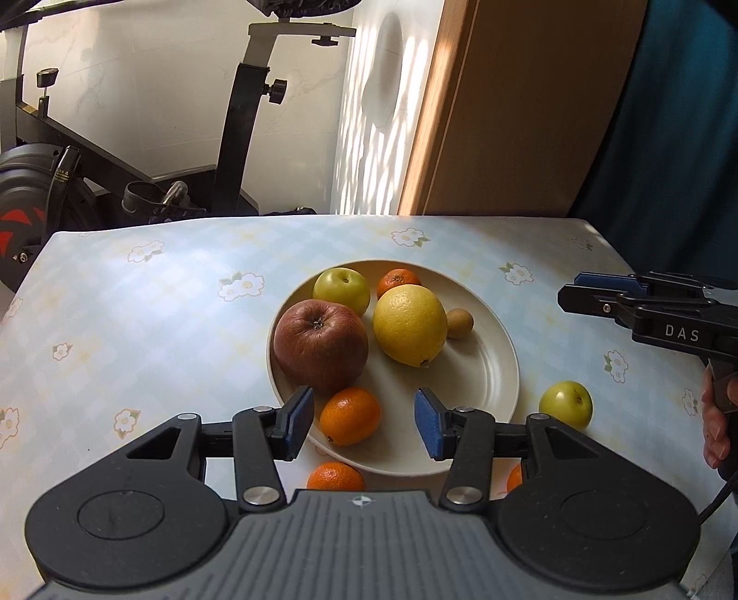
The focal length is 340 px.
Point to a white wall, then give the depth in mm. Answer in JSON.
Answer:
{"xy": [138, 93], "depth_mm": 648}

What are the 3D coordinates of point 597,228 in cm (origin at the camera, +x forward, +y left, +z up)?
(55.7, -45.6, 16.4)

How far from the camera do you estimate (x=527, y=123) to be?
0.393 meters

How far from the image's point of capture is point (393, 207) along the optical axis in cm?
59.2

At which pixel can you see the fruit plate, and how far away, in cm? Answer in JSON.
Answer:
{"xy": [485, 333], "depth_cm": 29.4}

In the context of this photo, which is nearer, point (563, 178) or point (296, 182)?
point (563, 178)

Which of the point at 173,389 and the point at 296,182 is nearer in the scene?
the point at 173,389

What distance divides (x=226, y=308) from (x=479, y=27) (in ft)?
1.355

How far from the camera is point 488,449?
0.078 m

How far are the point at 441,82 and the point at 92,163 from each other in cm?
70.8

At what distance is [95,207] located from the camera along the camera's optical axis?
1.958ft

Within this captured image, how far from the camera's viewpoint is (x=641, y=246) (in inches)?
19.11

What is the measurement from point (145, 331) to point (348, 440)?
202mm

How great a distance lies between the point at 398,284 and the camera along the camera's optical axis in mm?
290

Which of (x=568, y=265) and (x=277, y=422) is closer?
(x=277, y=422)

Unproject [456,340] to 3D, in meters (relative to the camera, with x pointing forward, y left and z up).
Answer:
(0.295, -0.078, -0.025)

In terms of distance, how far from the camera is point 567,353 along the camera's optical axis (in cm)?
31.3

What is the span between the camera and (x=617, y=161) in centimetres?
45.1

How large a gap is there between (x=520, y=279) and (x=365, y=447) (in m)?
0.277
